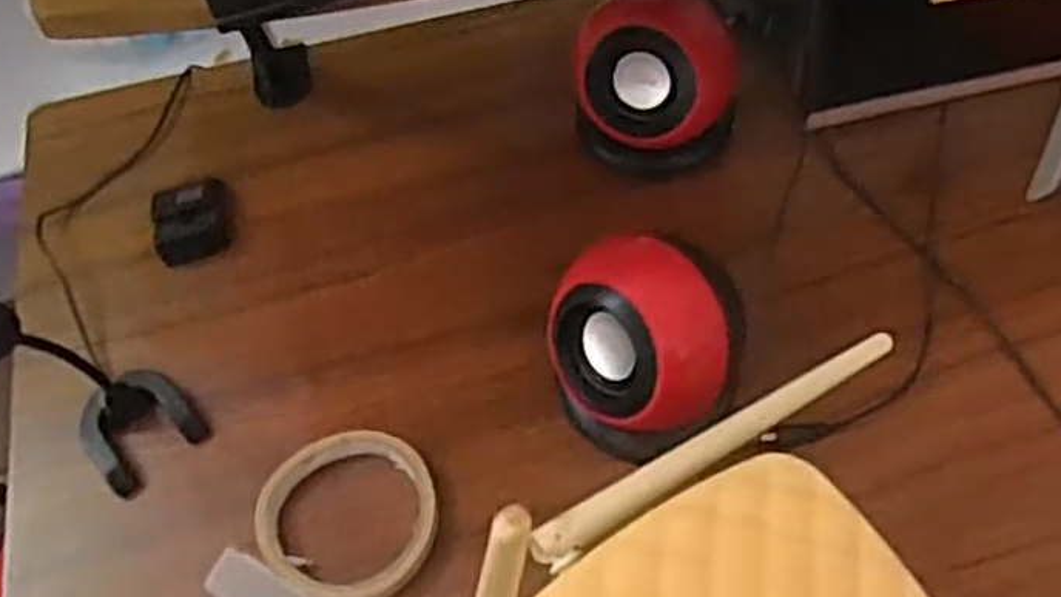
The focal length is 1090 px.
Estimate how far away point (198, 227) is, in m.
0.67
